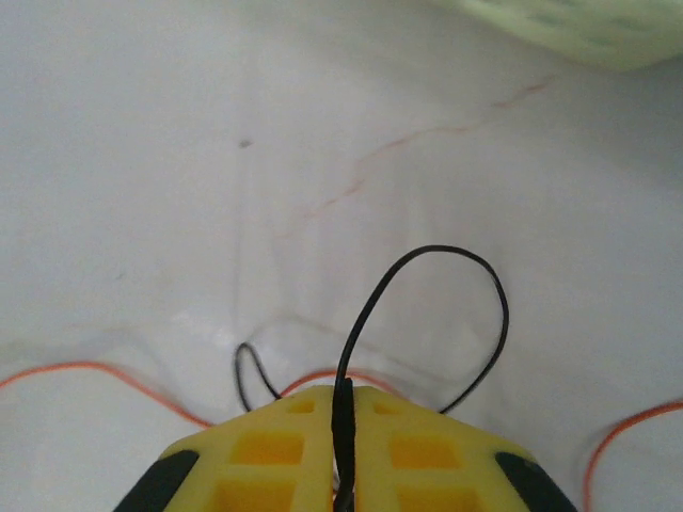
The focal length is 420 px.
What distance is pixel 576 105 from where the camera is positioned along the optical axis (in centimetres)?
12.4

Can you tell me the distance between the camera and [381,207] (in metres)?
0.14

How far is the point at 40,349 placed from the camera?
18.7 centimetres

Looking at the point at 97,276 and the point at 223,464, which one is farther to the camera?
the point at 97,276

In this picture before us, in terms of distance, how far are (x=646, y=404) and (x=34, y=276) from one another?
24.1 centimetres

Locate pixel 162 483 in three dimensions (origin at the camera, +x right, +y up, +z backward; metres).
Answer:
(-0.024, -0.031, -0.056)

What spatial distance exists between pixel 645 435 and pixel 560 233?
3.00 inches

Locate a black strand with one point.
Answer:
(473, 255)

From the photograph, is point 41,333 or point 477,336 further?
point 41,333

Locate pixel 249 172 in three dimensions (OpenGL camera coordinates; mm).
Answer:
(-32, 30, -149)

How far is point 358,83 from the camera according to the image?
0.14m

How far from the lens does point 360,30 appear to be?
0.13 m

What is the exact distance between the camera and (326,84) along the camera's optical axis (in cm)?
13.7

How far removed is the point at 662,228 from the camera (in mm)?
126

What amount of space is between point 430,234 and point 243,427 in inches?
3.61

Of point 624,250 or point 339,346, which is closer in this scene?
point 624,250

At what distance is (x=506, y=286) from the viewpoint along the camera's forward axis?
14.0cm

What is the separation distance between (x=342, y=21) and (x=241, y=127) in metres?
0.05
